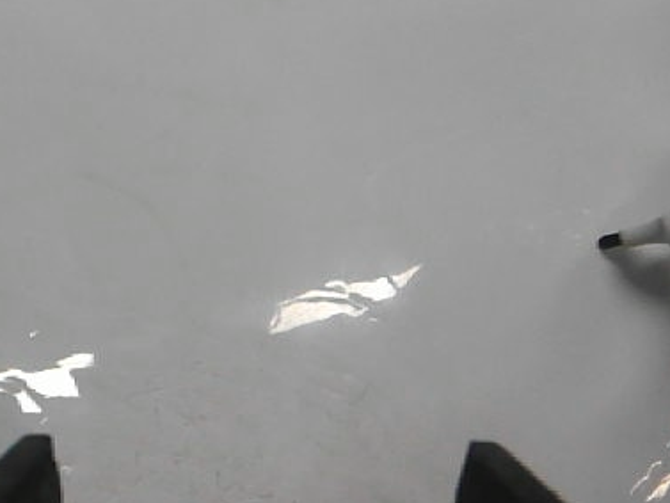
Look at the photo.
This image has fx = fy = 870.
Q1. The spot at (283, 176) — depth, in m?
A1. Estimated at 0.242 m.

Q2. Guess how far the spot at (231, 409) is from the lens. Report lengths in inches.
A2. Somewhere near 8.9 in.

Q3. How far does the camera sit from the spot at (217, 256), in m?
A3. About 0.228 m.

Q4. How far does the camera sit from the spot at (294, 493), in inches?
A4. About 9.2 in from the camera.

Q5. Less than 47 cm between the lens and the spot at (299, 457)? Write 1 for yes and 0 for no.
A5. 1

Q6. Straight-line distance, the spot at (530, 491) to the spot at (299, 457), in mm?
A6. Close to 143 mm.

